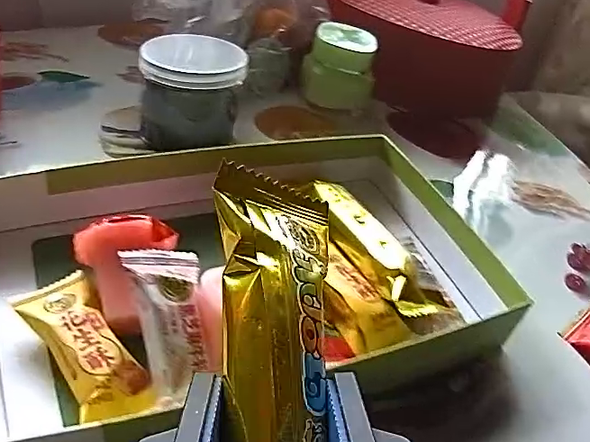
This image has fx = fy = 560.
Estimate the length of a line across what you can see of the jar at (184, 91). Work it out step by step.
Physical span ≈ 6.0 cm
Edge pixels: (142, 91), (236, 91)
Apparent span = 236 − 142 = 94 px
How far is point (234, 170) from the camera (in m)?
0.14
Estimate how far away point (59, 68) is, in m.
0.43
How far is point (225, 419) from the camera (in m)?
0.11
